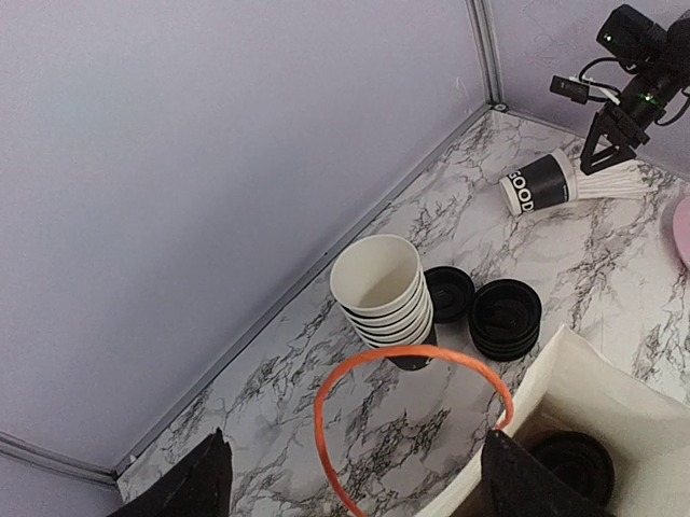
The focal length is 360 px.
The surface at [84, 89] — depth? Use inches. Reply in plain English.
Depth: 11.9 inches.

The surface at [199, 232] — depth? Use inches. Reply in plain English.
Depth: 19.1 inches.

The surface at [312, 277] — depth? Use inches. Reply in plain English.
Depth: 24.8 inches.

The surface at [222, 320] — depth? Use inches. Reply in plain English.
Depth: 22.8 inches.

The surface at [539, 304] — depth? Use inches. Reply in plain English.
Depth: 15.2 inches.

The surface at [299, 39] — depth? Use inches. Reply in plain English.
Depth: 17.2 inches.

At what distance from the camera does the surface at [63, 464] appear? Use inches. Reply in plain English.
Roughly 17.8 inches.

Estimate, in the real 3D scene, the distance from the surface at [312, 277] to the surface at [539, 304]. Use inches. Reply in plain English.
About 14.9 inches, straight-line.

